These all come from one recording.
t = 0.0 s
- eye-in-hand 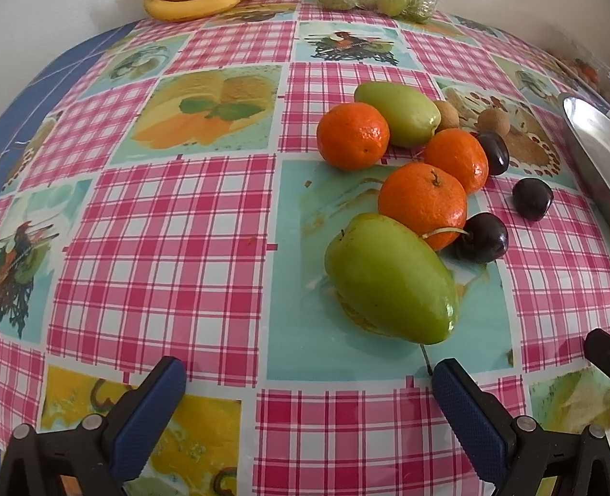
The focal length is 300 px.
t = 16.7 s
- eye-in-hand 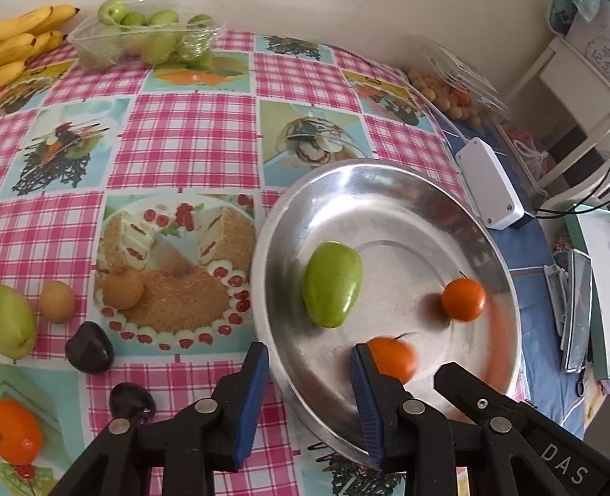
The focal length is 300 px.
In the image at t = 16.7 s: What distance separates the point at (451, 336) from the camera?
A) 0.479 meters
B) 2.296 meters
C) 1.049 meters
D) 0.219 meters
D
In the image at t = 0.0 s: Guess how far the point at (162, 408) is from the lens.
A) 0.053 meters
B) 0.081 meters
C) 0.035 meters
B
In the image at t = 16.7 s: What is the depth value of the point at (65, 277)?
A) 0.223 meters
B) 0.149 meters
B
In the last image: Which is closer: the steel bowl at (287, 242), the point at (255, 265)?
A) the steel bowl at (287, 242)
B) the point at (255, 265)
B
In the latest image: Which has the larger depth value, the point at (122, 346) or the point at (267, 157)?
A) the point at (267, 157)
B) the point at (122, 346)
A
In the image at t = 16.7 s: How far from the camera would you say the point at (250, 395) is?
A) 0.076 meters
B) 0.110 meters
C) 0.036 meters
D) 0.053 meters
A
